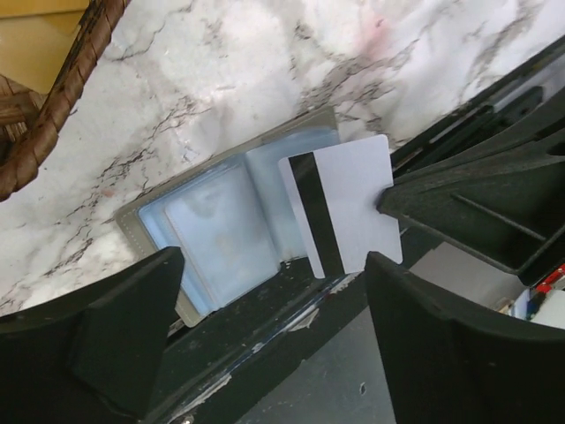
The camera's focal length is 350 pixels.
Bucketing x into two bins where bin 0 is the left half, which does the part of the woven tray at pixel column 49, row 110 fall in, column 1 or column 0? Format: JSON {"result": "column 0"}
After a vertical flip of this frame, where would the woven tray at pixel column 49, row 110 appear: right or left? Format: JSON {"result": "left"}
